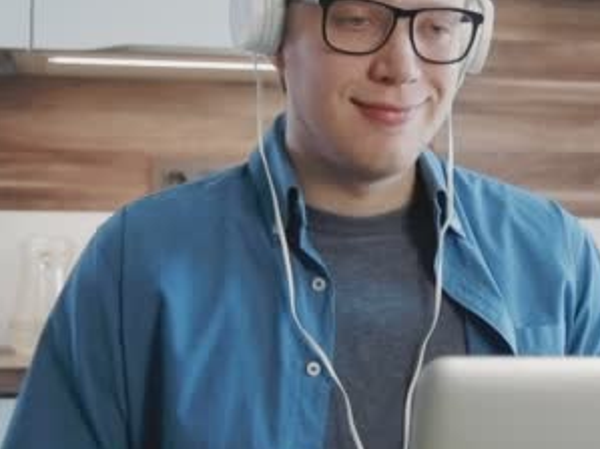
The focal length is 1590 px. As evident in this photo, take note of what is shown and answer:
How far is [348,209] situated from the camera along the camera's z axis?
1.58m

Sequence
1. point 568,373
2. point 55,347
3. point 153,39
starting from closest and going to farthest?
point 568,373
point 55,347
point 153,39

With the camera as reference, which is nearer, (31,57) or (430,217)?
(430,217)

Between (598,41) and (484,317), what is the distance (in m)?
2.14

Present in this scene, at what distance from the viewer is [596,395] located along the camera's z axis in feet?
2.55

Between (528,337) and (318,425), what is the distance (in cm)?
25

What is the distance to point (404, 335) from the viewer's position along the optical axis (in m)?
1.51

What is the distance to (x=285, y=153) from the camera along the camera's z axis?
1.59m

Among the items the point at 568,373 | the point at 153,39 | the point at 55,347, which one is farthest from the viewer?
the point at 153,39

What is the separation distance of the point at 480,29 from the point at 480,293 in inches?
10.2

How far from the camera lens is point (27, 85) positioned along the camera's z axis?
3.36 m

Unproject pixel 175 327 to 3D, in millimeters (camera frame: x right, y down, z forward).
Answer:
(-115, 96, 1487)

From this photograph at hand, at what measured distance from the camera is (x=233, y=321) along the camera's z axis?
4.97 feet

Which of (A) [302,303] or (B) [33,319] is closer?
(A) [302,303]

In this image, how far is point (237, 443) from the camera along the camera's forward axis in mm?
1447

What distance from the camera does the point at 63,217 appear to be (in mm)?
3365

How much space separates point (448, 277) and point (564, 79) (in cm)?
208

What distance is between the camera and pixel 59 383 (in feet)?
4.72

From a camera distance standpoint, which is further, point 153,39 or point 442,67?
point 153,39

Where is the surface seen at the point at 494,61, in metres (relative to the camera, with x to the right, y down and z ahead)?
(0.43, -0.36, 3.50)

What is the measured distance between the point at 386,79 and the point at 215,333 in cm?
29

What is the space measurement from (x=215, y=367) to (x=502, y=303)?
0.96 feet

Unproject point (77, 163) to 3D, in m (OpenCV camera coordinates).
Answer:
(-0.47, -0.13, 3.37)
